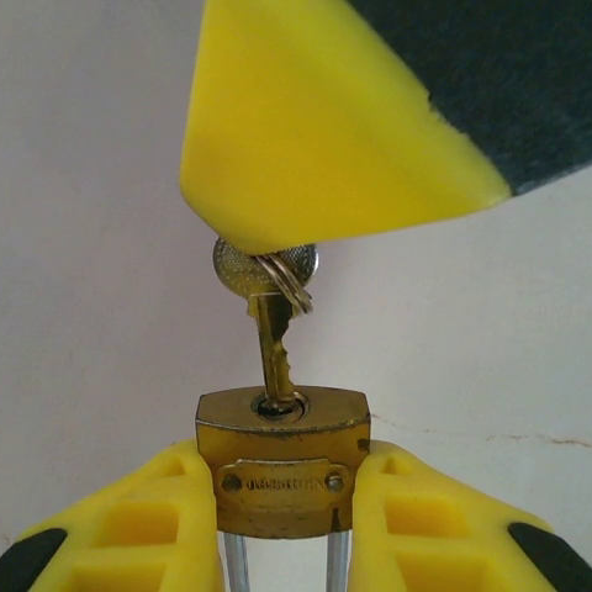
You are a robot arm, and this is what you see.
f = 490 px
How far should the jaws open to grab the brass padlock? Reply in plain English. About 2.6 cm, judging by the image.
Estimate the distance that separates the brass padlock at (283,468) and the thin metal key at (271,280). Reply in plain English. It's about 3.1 cm.
How far does the brass padlock lie from the point of view of this shot? Reply in plain English. Around 7.9 cm.
